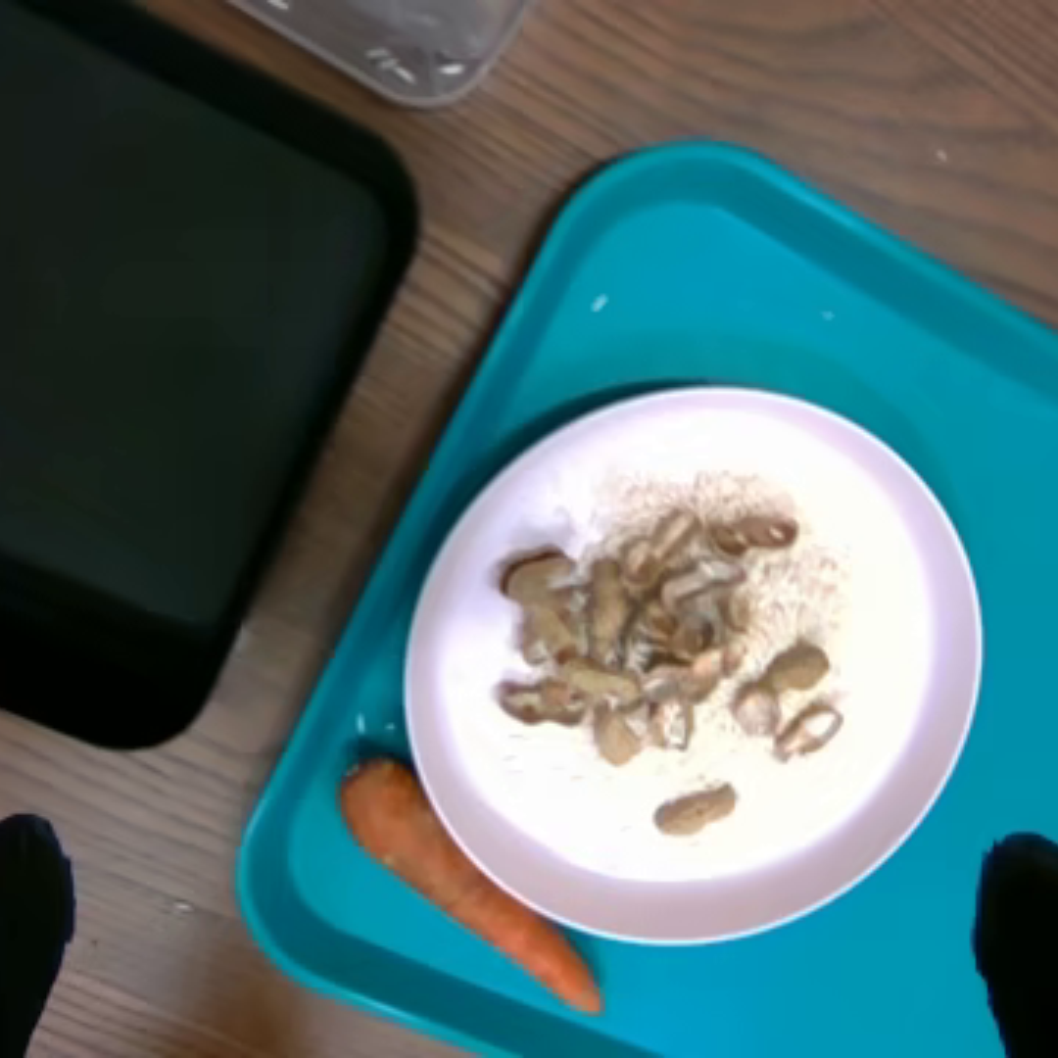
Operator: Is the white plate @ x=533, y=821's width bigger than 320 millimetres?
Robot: no
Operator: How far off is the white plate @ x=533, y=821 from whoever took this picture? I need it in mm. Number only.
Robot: 321
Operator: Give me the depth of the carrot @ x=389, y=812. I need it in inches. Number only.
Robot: 11.6
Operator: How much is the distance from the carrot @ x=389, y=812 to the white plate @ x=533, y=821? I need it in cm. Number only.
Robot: 5.3
